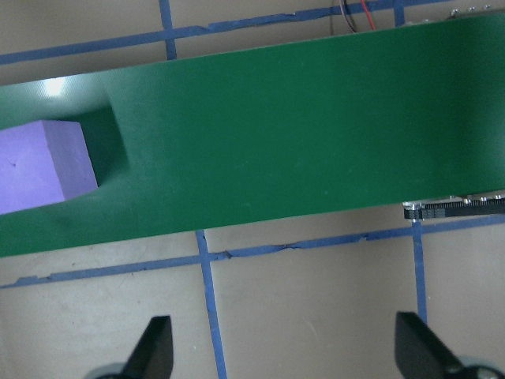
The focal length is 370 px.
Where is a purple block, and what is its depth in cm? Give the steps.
Location: (46, 169)
Endpoints: (32, 123), (49, 204)
Apparent span = sqrt((49 - 32)^2 + (204 - 123)^2) = 83 px
Actual span: about 6.2 cm
Distance = focal length * actual span / apparent span = 370 * 6.2 / 83 = 27.6 cm
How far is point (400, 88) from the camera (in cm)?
31.8
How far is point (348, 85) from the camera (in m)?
0.318
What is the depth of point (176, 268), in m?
0.418
